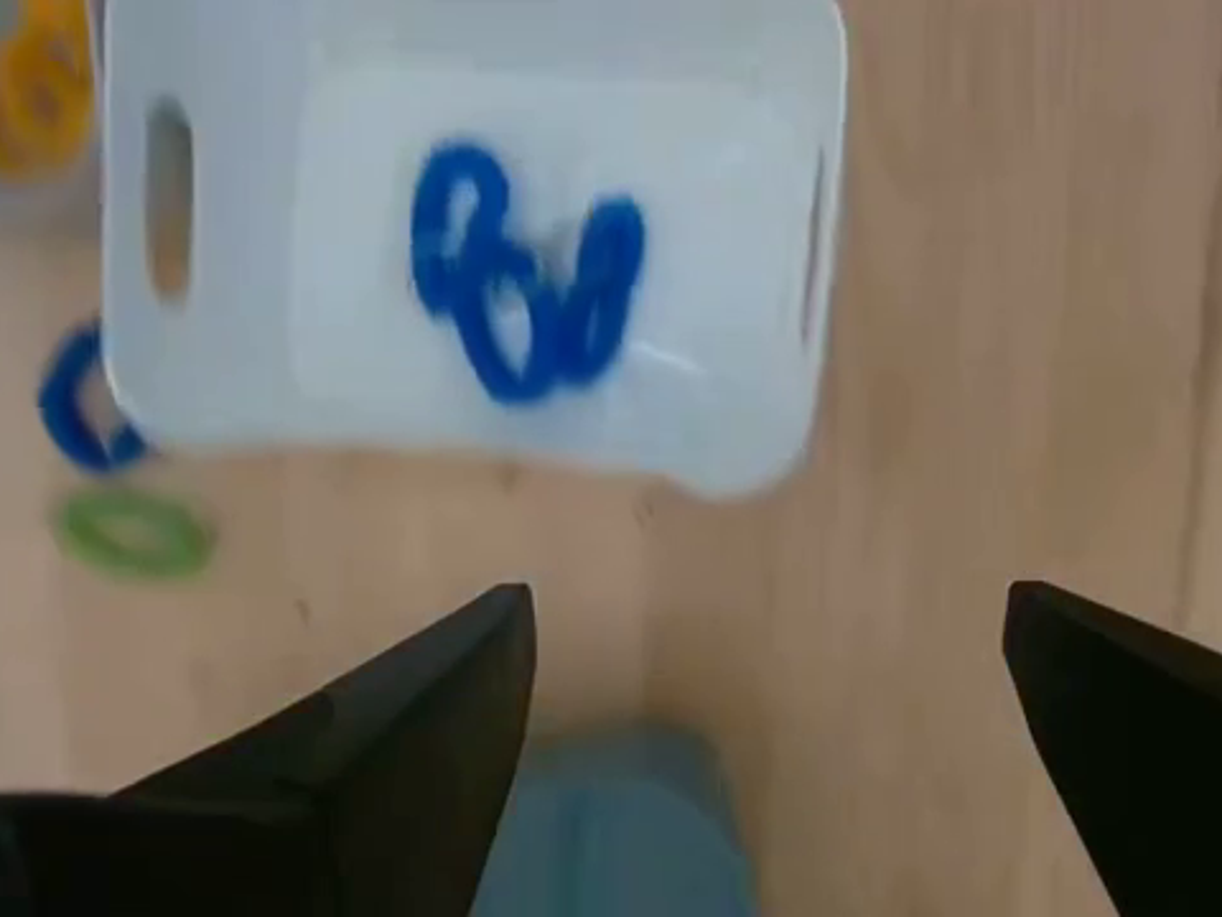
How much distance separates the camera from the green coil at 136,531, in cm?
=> About 30.7 cm.
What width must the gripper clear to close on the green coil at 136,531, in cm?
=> Close to 3.2 cm.
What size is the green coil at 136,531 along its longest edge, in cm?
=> I make the green coil at 136,531 about 6.1 cm.
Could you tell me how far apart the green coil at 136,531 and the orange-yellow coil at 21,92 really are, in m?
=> About 0.162 m.
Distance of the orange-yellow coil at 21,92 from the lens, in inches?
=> Depth: 11.5 in.
